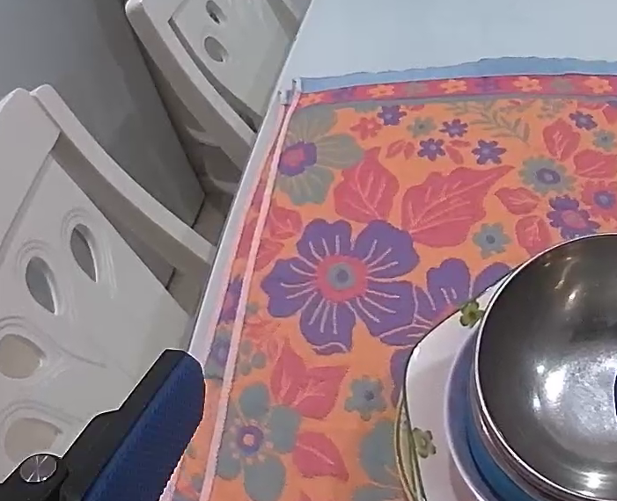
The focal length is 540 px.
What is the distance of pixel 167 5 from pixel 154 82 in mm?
836

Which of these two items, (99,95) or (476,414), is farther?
(99,95)

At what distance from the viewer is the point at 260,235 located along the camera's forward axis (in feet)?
1.425

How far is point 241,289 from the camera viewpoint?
1.332ft

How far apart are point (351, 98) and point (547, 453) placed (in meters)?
0.428

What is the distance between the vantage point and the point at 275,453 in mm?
318

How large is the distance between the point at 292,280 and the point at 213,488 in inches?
6.36

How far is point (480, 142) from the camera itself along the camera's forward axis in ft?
1.475

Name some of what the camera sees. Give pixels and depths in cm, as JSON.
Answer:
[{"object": "floral cloth", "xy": [585, 183], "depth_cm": 39.3}, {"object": "steel bowl", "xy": [572, 352], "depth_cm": 20.9}, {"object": "blue bowl", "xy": [489, 476], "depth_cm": 19.9}]

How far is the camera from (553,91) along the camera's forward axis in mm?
473

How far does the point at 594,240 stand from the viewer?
20.7cm

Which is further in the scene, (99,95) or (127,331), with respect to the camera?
(99,95)

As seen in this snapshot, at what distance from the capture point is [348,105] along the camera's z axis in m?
0.528

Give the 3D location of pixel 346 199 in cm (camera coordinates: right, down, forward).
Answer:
(3.1, -4.1, 44.2)

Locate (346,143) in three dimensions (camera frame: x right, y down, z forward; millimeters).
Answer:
(34, -98, 490)

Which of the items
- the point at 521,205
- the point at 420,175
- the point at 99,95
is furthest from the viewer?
the point at 99,95

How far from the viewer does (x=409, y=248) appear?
0.395 m

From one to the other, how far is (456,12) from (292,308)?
1.551ft
